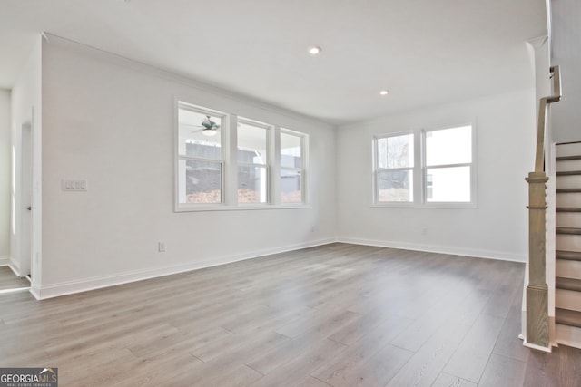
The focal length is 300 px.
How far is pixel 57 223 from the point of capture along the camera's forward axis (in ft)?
10.3

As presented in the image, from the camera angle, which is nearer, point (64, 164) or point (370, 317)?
point (370, 317)

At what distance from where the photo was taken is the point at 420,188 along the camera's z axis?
19.0 feet

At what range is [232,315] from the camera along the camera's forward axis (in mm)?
2609

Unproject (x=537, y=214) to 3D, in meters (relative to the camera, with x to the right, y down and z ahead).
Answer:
(1.68, 0.14, 2.05)

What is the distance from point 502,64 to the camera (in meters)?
3.82

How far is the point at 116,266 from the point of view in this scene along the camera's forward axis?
3.55 metres

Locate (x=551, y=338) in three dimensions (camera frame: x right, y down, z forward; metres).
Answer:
(1.76, 0.98, 2.04)

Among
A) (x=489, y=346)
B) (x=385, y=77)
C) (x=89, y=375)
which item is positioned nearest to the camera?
(x=89, y=375)

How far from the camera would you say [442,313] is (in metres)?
2.65

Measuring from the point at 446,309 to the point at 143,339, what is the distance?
8.29 ft

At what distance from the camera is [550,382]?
164cm

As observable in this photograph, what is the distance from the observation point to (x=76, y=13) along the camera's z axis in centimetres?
274

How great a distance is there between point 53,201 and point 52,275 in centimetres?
76

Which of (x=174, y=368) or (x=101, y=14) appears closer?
(x=174, y=368)

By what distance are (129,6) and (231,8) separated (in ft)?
2.89

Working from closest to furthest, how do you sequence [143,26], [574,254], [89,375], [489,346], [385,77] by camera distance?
[89,375]
[489,346]
[574,254]
[143,26]
[385,77]

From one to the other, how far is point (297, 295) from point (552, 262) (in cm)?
214

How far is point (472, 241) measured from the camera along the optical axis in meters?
5.19

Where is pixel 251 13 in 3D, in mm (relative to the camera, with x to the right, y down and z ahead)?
(-358, -1640, 2744)

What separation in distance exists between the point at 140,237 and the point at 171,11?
8.35ft

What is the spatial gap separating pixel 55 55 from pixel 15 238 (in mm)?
2764
